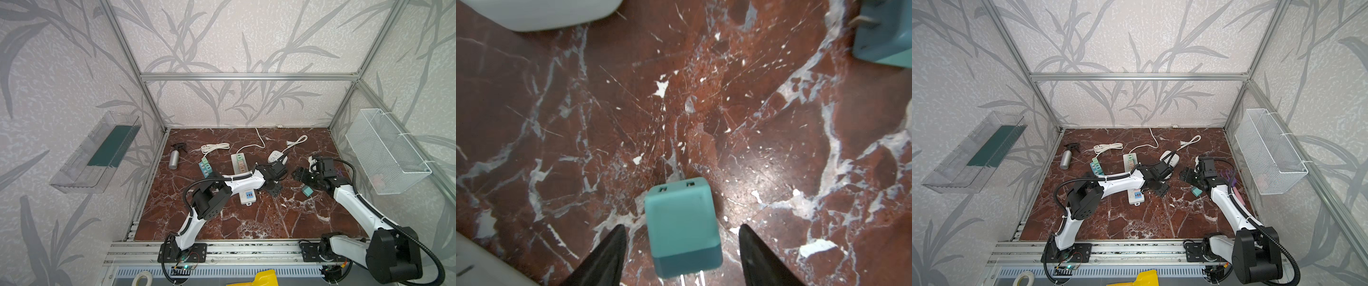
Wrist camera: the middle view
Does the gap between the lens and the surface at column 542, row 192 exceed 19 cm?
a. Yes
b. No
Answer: b. No
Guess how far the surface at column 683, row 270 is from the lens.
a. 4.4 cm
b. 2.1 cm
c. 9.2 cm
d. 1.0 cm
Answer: c. 9.2 cm
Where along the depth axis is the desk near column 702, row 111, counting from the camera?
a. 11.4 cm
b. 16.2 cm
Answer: a. 11.4 cm
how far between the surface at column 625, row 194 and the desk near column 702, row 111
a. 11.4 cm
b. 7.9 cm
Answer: b. 7.9 cm
